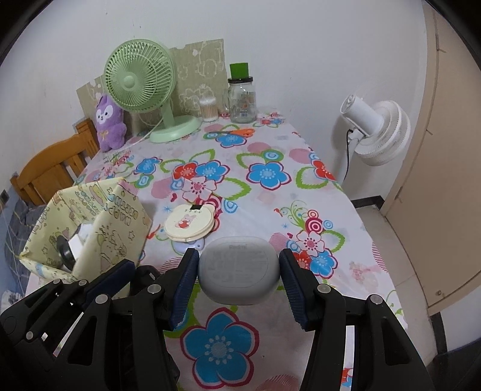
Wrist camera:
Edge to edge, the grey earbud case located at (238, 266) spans 5.0 centimeters.
